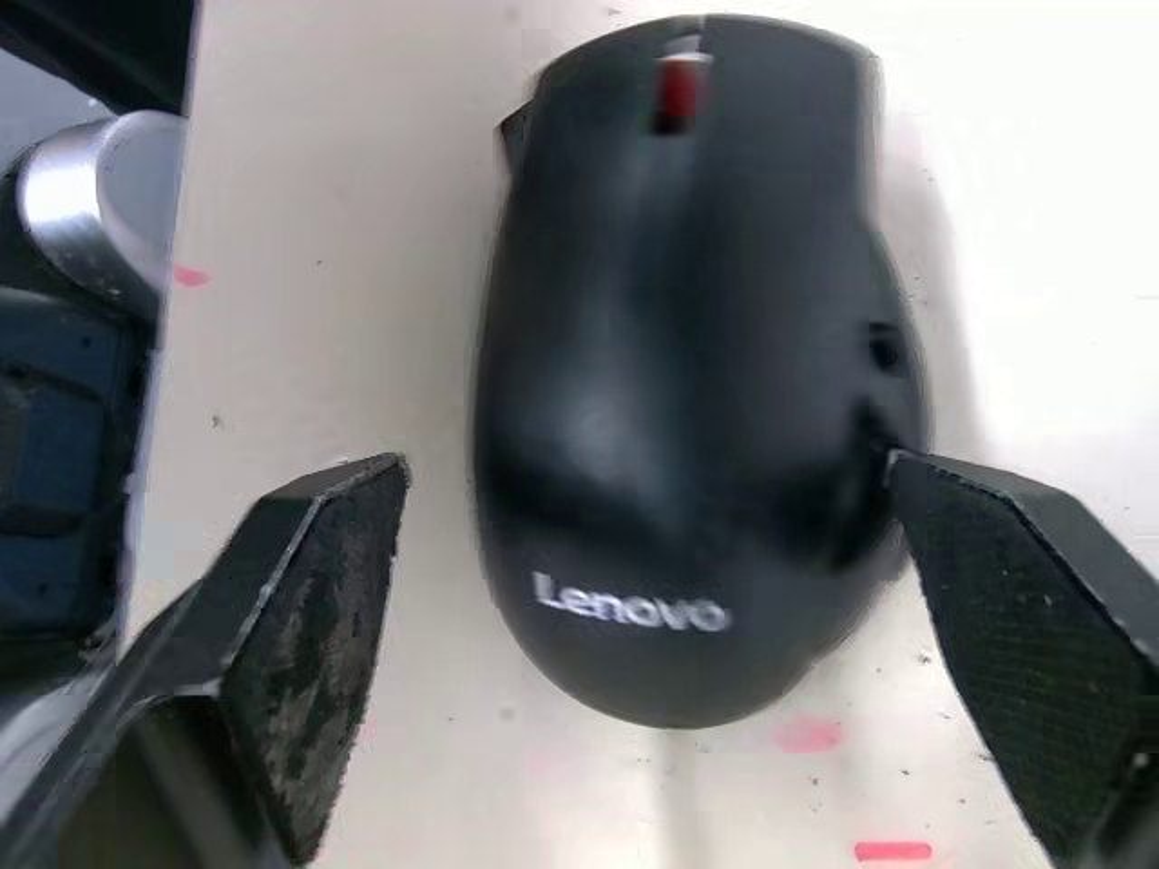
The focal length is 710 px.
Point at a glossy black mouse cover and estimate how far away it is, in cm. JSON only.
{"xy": [698, 384], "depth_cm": 9.5}
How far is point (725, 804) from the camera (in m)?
0.115
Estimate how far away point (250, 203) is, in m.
0.156
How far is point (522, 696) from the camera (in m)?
0.122
